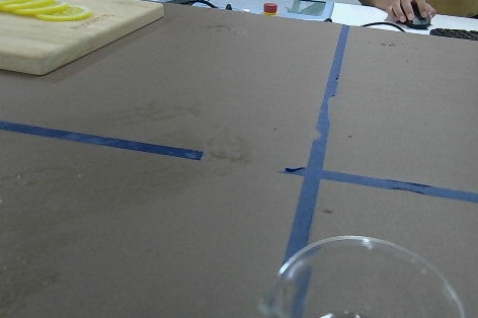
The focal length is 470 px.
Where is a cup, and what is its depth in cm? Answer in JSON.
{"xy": [356, 295], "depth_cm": 20.2}
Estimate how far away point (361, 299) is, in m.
0.201
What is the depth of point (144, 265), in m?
0.208
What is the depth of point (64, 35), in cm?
43.7
